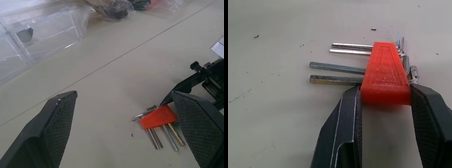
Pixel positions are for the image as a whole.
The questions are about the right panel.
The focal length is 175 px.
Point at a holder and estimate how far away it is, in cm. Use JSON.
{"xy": [386, 74], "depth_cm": 9.9}
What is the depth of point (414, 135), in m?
0.097
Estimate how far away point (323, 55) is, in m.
0.121
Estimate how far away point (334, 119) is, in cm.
6.8
